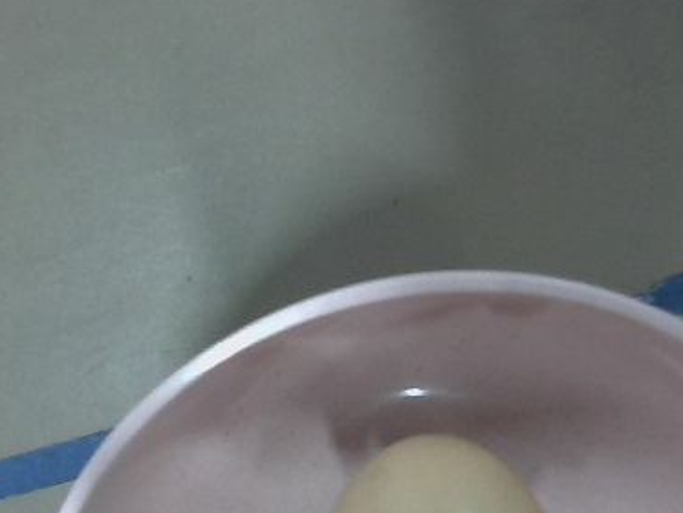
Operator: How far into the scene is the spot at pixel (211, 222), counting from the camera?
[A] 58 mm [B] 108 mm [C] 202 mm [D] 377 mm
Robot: [C]
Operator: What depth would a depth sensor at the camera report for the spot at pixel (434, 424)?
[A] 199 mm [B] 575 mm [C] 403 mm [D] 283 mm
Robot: [A]
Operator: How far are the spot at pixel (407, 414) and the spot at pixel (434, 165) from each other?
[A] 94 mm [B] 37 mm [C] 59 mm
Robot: [C]
